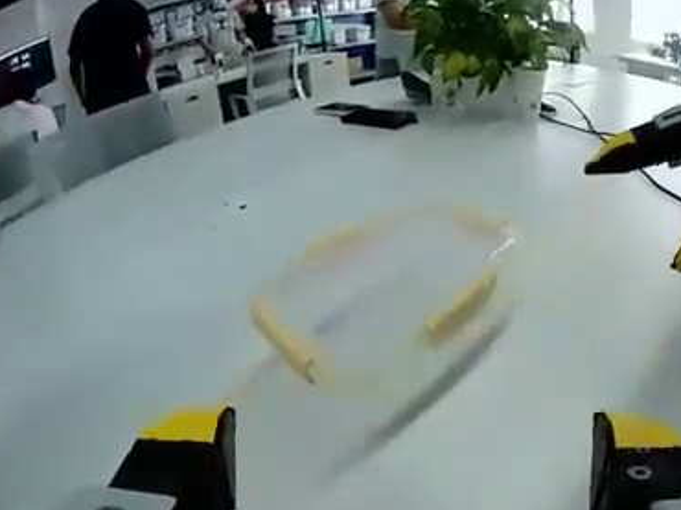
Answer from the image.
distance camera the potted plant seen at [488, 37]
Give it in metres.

0.631 metres

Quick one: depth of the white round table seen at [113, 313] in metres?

0.367 metres

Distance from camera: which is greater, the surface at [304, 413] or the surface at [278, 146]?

the surface at [278, 146]

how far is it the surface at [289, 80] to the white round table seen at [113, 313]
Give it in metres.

3.112 metres

